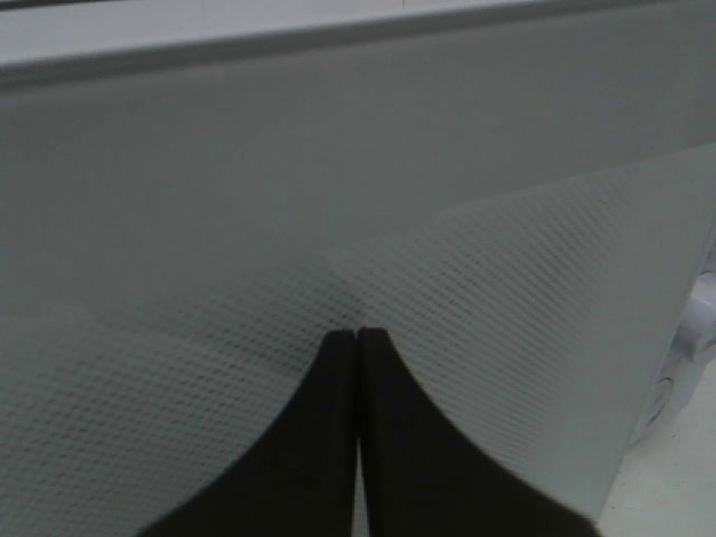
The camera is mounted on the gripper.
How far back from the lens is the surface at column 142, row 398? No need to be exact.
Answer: 11 centimetres
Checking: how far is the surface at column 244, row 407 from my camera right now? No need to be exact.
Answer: 12 centimetres
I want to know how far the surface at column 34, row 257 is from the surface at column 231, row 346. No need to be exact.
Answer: 4 centimetres
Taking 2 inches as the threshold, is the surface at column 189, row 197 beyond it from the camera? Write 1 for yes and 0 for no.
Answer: 1
